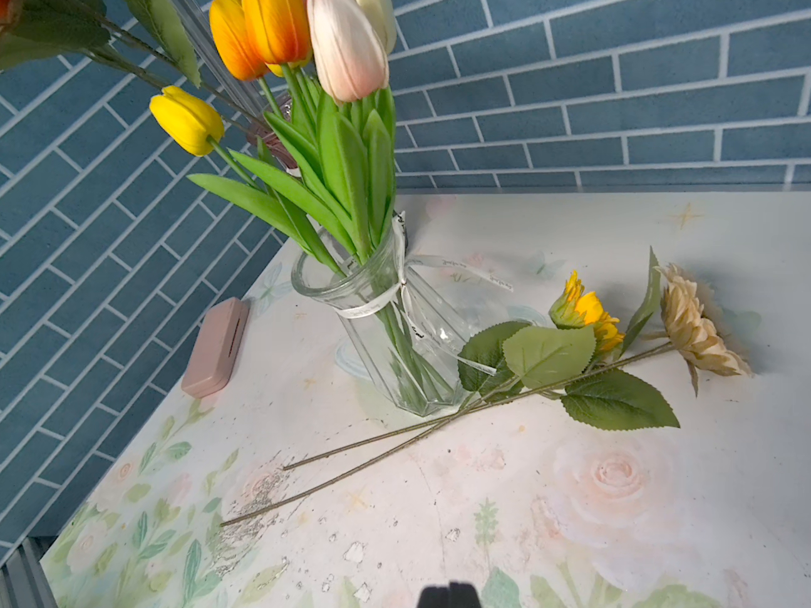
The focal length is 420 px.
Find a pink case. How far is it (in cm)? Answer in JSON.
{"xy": [221, 333], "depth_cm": 65.3}
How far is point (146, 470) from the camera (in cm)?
60.3
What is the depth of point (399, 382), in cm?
39.7
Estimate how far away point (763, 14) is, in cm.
33.4
